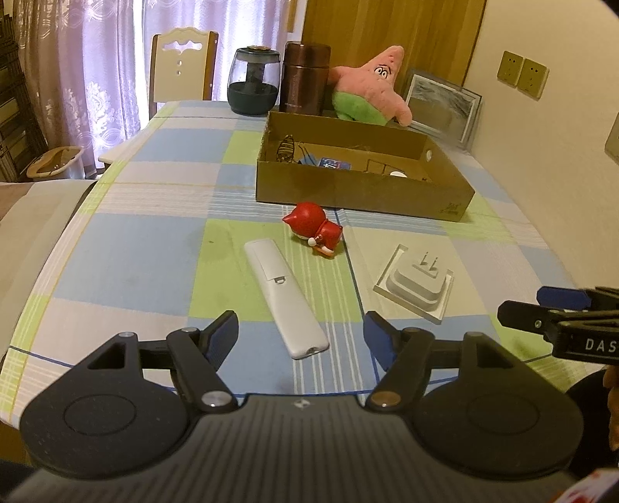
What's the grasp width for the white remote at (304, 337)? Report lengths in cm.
3.5 centimeters
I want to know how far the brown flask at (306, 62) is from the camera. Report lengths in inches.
22.0 inches
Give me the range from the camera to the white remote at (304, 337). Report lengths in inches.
9.9 inches
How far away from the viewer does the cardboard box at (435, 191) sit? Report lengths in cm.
39.0 centimeters
